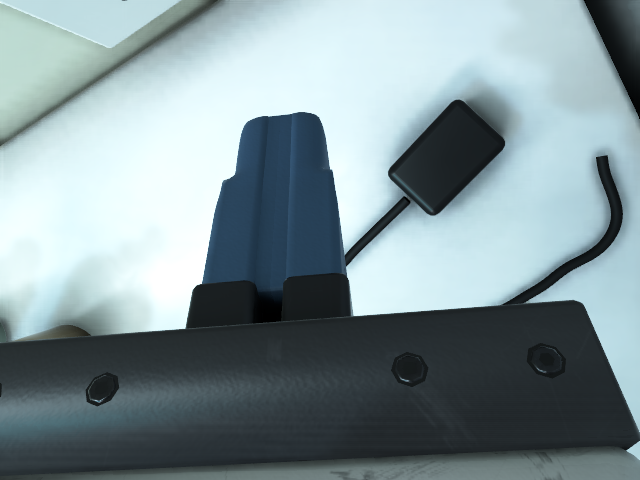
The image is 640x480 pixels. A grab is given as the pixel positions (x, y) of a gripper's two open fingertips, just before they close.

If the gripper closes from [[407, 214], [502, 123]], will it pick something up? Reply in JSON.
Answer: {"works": true}

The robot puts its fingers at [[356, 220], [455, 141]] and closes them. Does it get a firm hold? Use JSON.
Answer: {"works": false, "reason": "finger_hits_object"}

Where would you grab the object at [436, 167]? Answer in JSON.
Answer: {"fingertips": [[405, 125], [480, 194]]}

